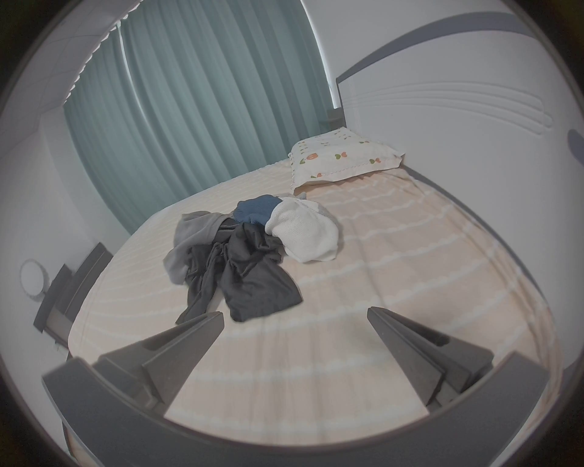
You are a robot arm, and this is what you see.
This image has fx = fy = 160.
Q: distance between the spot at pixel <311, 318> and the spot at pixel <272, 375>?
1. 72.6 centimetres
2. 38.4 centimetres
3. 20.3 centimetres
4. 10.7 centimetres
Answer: 4.
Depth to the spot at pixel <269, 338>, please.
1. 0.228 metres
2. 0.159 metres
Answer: 1.
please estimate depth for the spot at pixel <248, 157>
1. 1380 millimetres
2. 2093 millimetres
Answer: 1.
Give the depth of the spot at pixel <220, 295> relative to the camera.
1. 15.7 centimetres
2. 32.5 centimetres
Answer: 2.
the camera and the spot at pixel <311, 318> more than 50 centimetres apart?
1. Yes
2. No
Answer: 2.
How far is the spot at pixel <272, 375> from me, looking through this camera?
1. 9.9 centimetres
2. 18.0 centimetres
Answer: 2.
